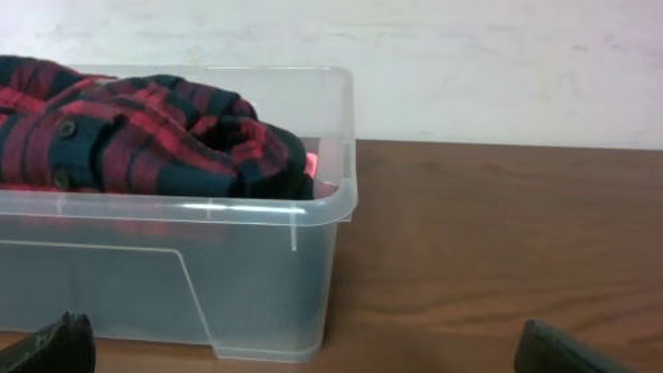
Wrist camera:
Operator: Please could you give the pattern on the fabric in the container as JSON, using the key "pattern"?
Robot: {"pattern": "plaid"}
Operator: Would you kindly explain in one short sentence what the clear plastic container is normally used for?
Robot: It is normally used for storing or carrying things.
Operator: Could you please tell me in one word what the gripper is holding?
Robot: Nothing
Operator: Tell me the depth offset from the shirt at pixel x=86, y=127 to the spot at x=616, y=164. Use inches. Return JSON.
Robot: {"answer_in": 14.2}
